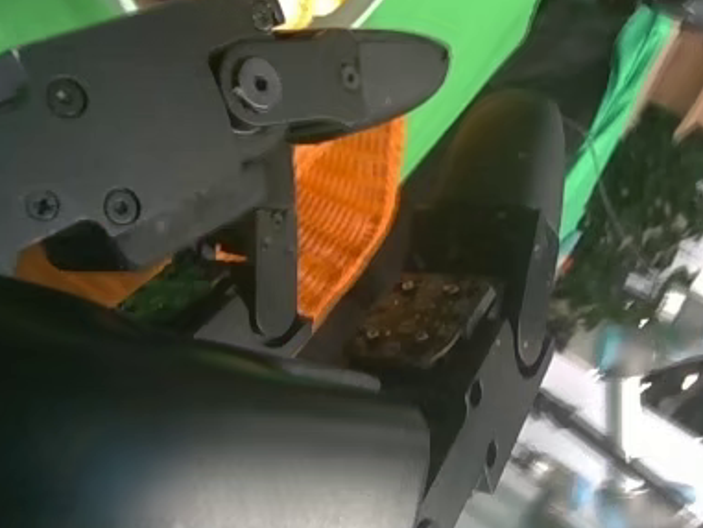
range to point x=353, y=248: 0.51 meters
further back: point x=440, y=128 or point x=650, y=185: Point x=650, y=185
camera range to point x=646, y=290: 1.26 meters
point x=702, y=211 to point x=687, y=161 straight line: 0.35 meters
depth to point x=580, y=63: 1.20 meters
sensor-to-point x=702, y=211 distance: 4.20 meters
